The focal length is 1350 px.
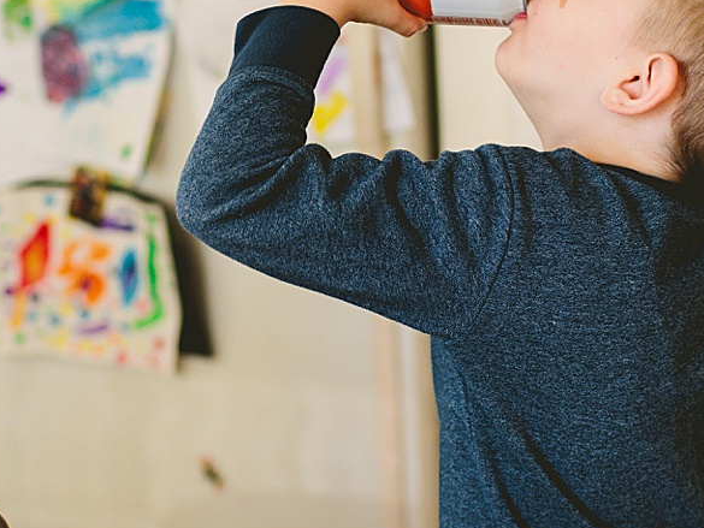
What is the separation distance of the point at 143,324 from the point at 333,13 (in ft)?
3.57

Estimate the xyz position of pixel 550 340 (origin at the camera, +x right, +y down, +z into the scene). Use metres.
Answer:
(0.13, 0.05, 0.86)

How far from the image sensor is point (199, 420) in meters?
1.95

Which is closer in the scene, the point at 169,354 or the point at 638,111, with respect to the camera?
the point at 638,111

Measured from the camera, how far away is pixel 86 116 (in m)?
1.86

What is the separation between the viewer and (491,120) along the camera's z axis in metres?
1.70

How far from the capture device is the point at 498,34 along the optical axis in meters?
1.66

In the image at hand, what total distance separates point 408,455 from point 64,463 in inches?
21.7

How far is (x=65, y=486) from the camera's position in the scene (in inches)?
81.0

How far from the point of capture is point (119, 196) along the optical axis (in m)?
1.87

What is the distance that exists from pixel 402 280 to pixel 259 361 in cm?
107

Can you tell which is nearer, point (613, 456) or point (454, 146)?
point (613, 456)

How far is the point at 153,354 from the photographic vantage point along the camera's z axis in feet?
6.30

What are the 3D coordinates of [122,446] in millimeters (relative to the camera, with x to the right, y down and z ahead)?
(-338, 268, 2006)

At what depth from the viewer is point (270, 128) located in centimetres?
83

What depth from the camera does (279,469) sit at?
1920mm

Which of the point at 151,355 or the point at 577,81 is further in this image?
the point at 151,355

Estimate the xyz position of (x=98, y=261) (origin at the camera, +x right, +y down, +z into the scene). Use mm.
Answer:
(-359, -4, 1915)

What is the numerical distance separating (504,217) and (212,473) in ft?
3.97

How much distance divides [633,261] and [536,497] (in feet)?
0.61

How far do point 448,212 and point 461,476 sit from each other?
0.23m
